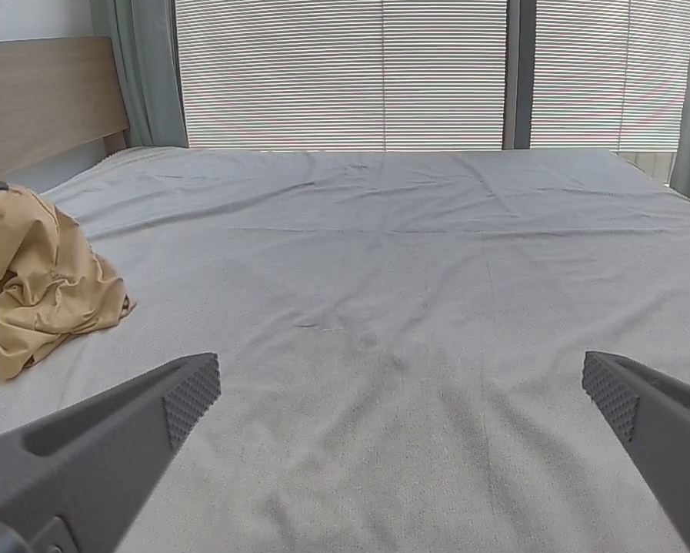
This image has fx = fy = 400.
The z-distance from the camera to the surface at (572, 117) is 50.0 inches.
The z-distance from the camera to the surface at (376, 253) is 29.9 inches.
The z-distance from the camera to the surface at (608, 45) is 43.3 inches.
